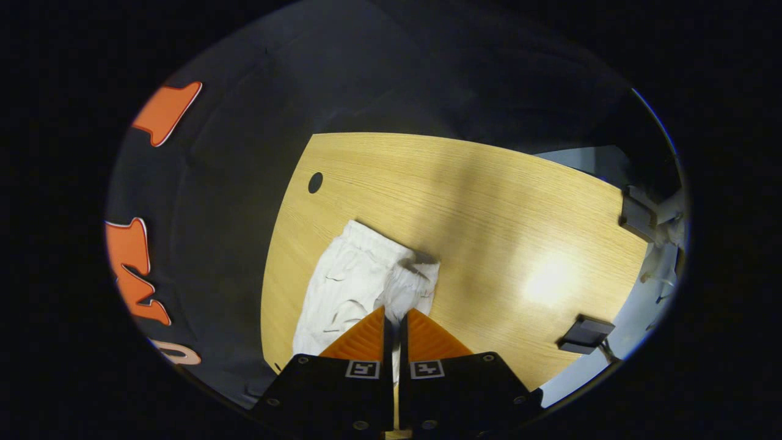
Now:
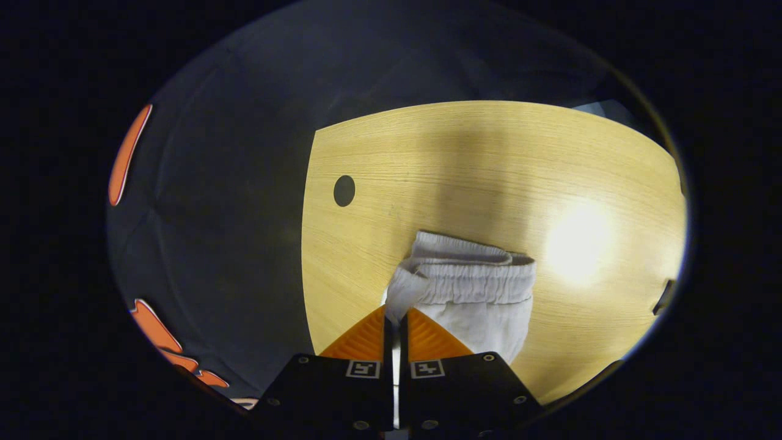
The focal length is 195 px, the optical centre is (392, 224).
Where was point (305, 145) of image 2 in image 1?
[301, 143]
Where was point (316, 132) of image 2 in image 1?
[313, 135]
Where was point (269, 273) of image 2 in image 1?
[245, 231]
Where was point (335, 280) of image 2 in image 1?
[291, 247]
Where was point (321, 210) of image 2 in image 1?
[297, 193]
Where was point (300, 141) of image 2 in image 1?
[298, 138]
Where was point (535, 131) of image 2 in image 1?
[445, 156]
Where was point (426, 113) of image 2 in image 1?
[382, 137]
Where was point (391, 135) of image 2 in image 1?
[356, 148]
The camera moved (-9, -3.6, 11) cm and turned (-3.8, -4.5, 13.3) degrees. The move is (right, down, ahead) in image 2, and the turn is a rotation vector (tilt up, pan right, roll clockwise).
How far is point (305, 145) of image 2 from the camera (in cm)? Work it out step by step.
Same point in image 1: (301, 143)
Lens distortion: too large to triangulate
Estimated depth ≈ 38.8 cm
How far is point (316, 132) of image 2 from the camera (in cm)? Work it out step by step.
Same point in image 1: (313, 135)
Lens distortion: too large to triangulate
Estimated depth ≈ 40.8 cm
